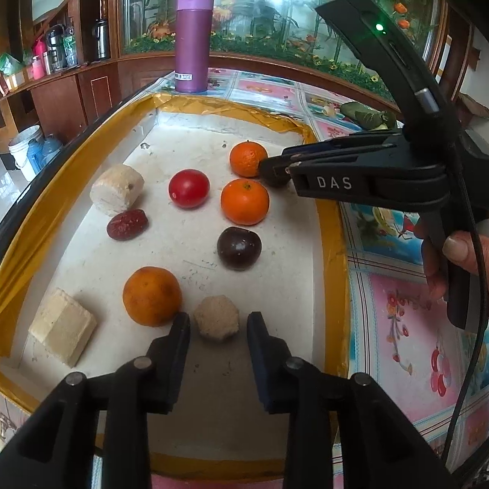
Camera-to-red tomato at [190, 186] range?
Answer: 0.158 metres.
Ignore everything else; how wide is the red tomato at [190, 186]?
Answer: 0.030 metres.
Depth estimate for the red fruit at [127, 225], please.
Answer: 0.147 metres.
